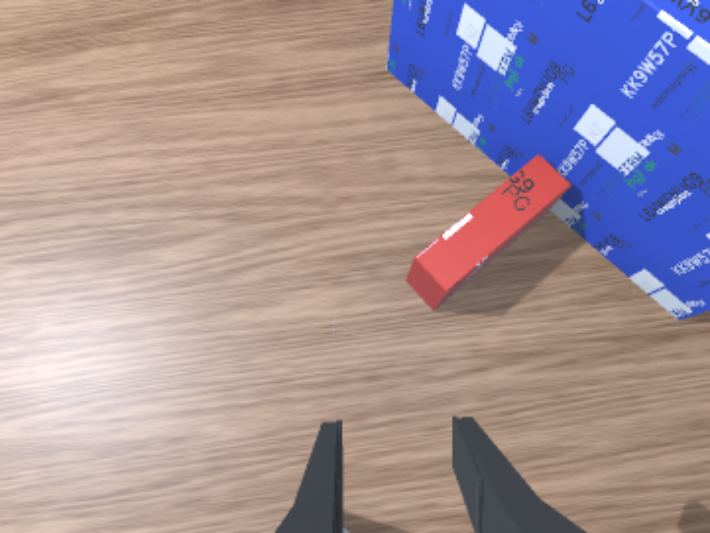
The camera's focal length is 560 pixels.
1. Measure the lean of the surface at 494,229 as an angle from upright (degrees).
90°.
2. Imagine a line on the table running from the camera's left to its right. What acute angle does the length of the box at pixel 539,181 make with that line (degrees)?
40°.
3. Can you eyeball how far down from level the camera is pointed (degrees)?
74°.
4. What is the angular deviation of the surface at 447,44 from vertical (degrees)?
0°.
